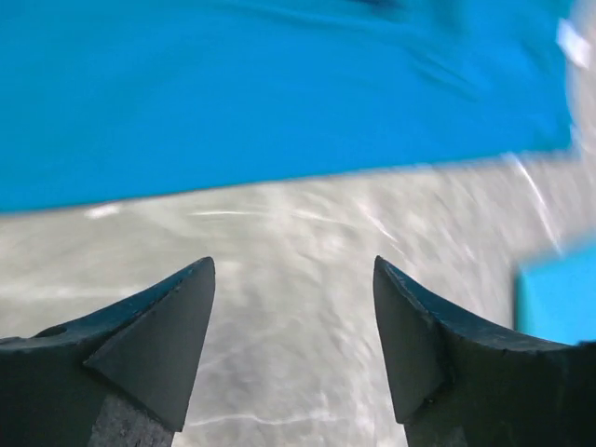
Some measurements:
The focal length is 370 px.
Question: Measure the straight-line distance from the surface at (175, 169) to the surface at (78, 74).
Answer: about 63 mm

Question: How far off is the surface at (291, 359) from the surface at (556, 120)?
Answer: about 337 mm

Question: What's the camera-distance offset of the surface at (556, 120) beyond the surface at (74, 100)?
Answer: about 179 mm

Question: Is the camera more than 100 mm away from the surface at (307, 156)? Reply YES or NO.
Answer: YES

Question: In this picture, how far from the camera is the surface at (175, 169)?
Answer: about 203 mm

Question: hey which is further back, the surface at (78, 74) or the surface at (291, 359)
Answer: the surface at (291, 359)

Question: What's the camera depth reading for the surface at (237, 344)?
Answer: about 243 mm

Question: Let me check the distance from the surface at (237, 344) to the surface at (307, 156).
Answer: about 132 mm

